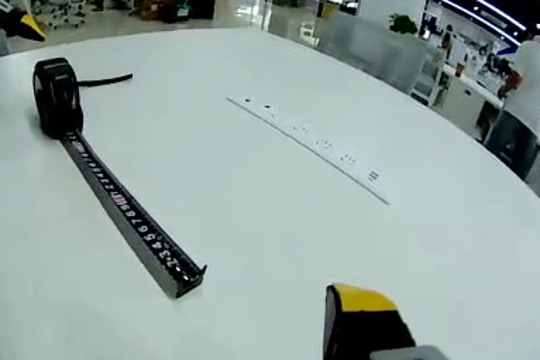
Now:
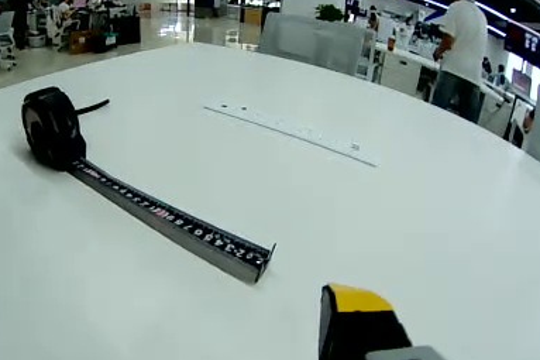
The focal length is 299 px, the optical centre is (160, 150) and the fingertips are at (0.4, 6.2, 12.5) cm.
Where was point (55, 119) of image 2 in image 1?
[54, 90]
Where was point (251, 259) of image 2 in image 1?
[179, 273]
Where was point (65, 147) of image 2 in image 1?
[62, 118]
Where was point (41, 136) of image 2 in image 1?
[42, 103]
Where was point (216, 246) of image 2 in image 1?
[152, 248]
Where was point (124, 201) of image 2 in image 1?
[95, 180]
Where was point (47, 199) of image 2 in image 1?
[35, 165]
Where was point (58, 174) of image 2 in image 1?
[52, 142]
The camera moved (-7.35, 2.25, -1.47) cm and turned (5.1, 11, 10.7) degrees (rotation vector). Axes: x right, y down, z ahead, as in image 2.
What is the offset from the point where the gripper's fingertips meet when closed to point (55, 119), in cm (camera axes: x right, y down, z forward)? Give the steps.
Match in image 1: (54, 90)
Lens distortion: small
Corrected for the turn = (54, 90) rotated by (-5.1, -11, -10.7) degrees = (-22, 141)
Disparity in x = -22 - 55 = -77 px
Pixels from centre = -22 - 160 = -182 px
Depth = (focal length · move right - pixels from centre · move ahead) / disparity = (299 · (-7.35) - (-182) · (-1.47)) / (-77) = (-2197.65 - 267.54) / (-77) = -2465.19 / (-77) = 32.0 cm
Right of the camera ≈ -11.8 cm
Down from the camera ≈ -3.6 cm
From the fingertips = (right, down, depth) - fingertips = (-11.8, -3.6, 32.0) - (0.4, 6.2, 12.5) = (-12.2, -9.8, 19.5) cm
If I closed now, would that point be between the fingertips? no
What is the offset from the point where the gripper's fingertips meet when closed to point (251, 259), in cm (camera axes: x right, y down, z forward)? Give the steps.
Match in image 1: (179, 273)
Lens distortion: noticeable, but triangulation still works here
Corrected for the turn = (179, 273) rotated by (-5.1, -11, -10.7) degrees = (147, 305)
Disparity in x = 147 - 251 = -104 px
Pixels from centre = 147 - 160 = -13 px
Depth = (focal length · move right - pixels from centre · move ahead) / disparity = (299 · (-7.35) - (-13) · (-1.47)) / (-104) = (-2197.65 - 19.11) / (-104) = -2216.76 / (-104) = 21.3 cm
Right of the camera ≈ 7.0 cm
Down from the camera ≈ 8.4 cm
From the fingertips = (right, down, depth) - fingertips = (7.0, 8.4, 21.3) - (0.4, 6.2, 12.5) = (6.6, 2.2, 8.8) cm
If I closed now, would that point be between the fingertips? no
